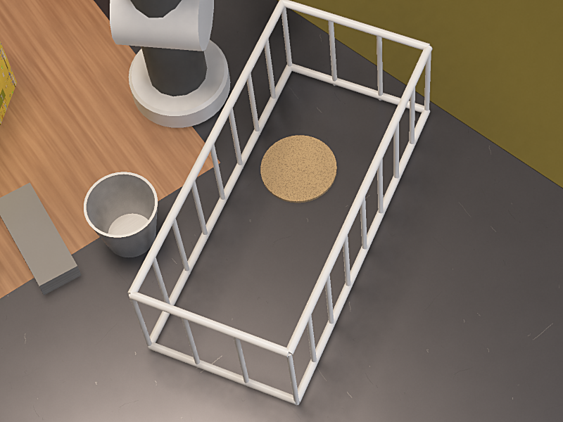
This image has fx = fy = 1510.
viewer distance to the cup at (123, 212) - 1.78 m.
the coaster at (298, 169) distance from viewpoint - 1.80 m.
measured depth of point (155, 303) - 1.57 m.
depth to point (512, 245) - 1.74 m.
depth reading for the block at (37, 239) - 1.75 m.
point (89, 164) z-depth - 1.83 m.
point (303, 192) camera range - 1.78 m.
range to point (174, 259) - 1.76 m.
